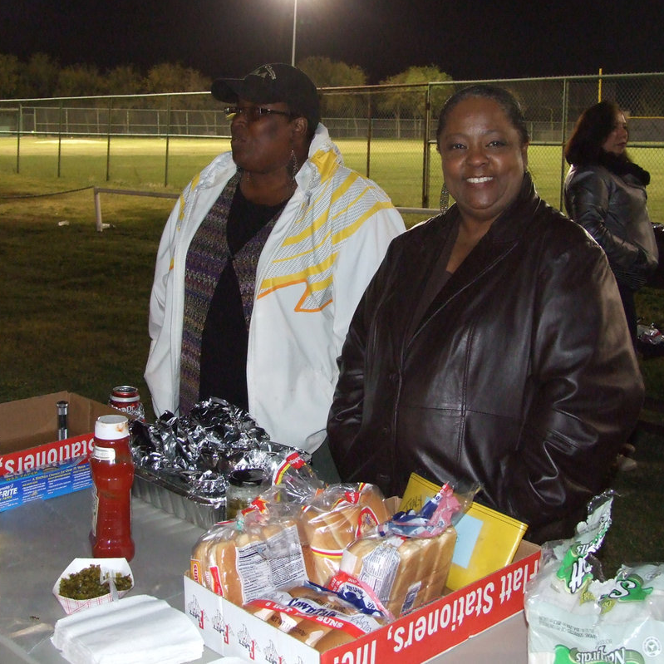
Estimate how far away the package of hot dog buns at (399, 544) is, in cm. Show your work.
Endpoints: (328, 588), (471, 495)
Actual size ≈ 30.5 cm
Size in pixels = sqrt((471 - 328)^2 + (588 - 495)^2) = 171 px
Focal length ≈ 910 px
Depth = focal length * actual size / size in pixels = 910 * 30.5 / 171 = 162.3 cm
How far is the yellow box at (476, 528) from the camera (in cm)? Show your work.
Endpoints: (398, 506), (513, 558)
Actual size ≈ 24.9 cm
Size in pixels = sqrt((513 - 398)^2 + (558 - 506)^2) = 126 px
Depth = focal length * actual size / size in pixels = 910 * 24.9 / 126 = 179.8 cm
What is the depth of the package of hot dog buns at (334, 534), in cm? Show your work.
Endpoints: (379, 489), (306, 569)
Actual size ≈ 21.1 cm
Size in pixels = sqrt((379 - 306)^2 + (569 - 489)^2) = 108 px
Depth = focal length * actual size / size in pixels = 910 * 21.1 / 108 = 177.8 cm
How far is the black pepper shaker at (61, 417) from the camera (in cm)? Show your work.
Endpoints: (62, 399), (62, 440)
Actual size ≈ 11.8 cm
Size in pixels = 440 - 399 = 41 px
Depth = focal length * actual size / size in pixels = 910 * 11.8 / 41 = 261.9 cm
